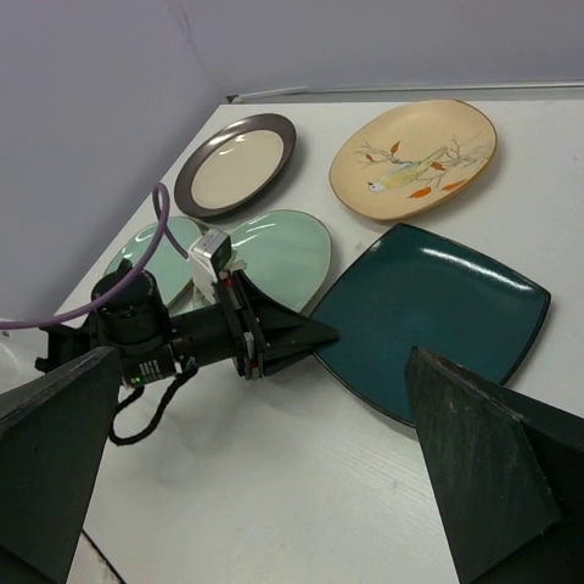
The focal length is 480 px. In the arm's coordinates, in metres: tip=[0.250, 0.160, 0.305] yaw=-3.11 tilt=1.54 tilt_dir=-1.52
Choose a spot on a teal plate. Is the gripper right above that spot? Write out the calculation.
Teal plate: at (441, 310)
Where the gripper would land: (453, 543)
Gap right in the picture ~ 0.036 m, after correcting for the viewing angle (in raw pixels, the point is left of the landing spot)
Gap up in the picture ~ 0.198 m
Picture right, in the arm's axes = (cos(yaw), sin(yaw)) = (cos(-3.11), sin(-3.11)) = (-1.000, -0.032)
Picture up, in the arm's axes = (-sin(yaw), cos(yaw)) = (0.032, -1.000)
Move = gap right * picture right + gap up * picture up = 0.036 * (-1.000, -0.032) + 0.198 * (0.032, -1.000) = (-0.030, -0.199) m
New position = tip + move = (0.250, 0.160) + (-0.030, -0.199) = (0.220, -0.039) m
Length of the move = sqrt((-0.030)**2 + (-0.199)**2) = 0.201 m
Lined up (within 0.02 m)? 0.201 >= 0.02, so no
